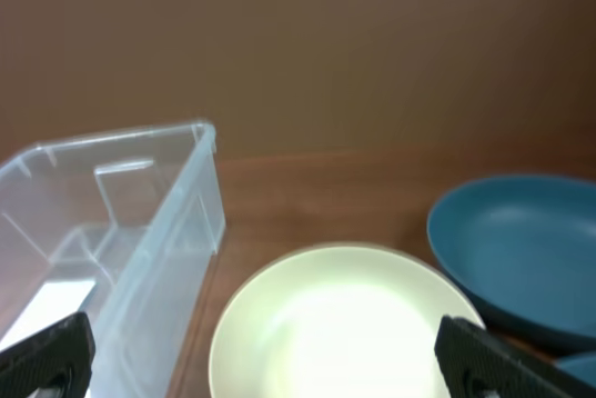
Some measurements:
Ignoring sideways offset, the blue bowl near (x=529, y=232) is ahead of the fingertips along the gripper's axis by 0.259 m.
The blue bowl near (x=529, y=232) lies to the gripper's right.
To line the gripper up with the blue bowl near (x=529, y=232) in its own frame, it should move 0.268 m to the right and 0.118 m down.
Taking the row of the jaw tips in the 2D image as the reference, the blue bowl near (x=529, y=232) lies above it.
